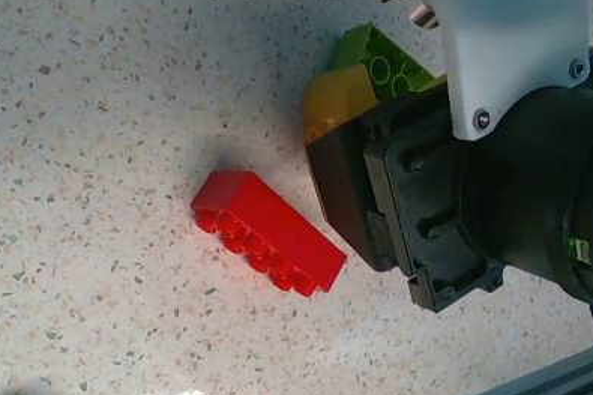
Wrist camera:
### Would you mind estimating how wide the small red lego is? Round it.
1 inch

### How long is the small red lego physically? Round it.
3 inches

